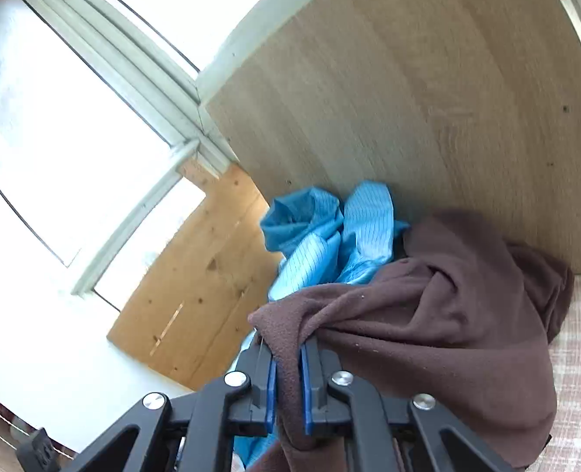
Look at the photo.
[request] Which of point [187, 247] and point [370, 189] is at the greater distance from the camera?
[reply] Point [187, 247] lies farther out.
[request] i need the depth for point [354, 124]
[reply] Close to 290 mm.
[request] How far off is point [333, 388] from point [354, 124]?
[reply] The distance is about 290 mm.
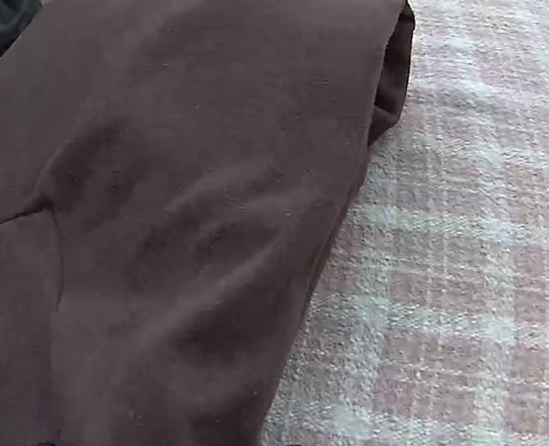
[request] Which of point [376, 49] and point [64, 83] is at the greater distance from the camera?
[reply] Point [64, 83] lies farther out.
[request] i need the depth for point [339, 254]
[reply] Close to 164 mm.
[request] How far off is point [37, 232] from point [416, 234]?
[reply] The distance is about 146 mm.
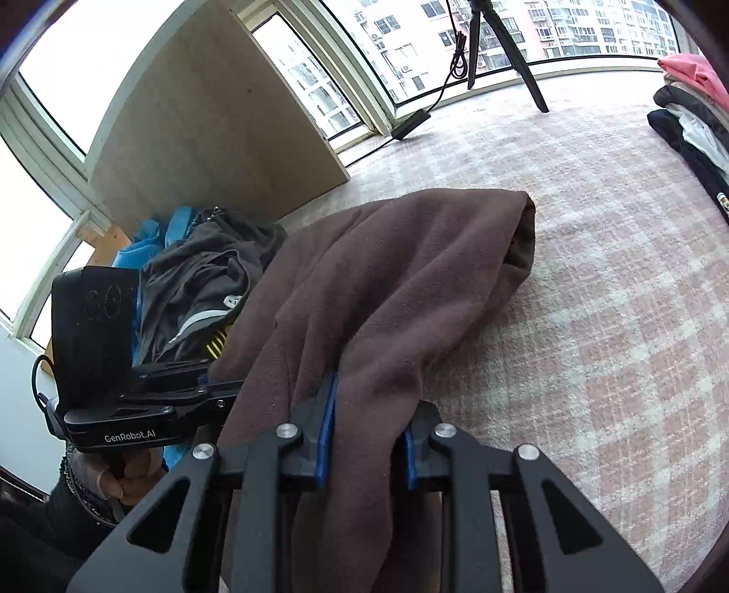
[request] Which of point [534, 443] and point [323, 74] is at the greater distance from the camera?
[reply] Point [323, 74] lies farther out.
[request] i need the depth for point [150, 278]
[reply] Close to 269 mm.
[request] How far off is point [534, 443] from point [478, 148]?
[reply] The distance is about 286 mm.
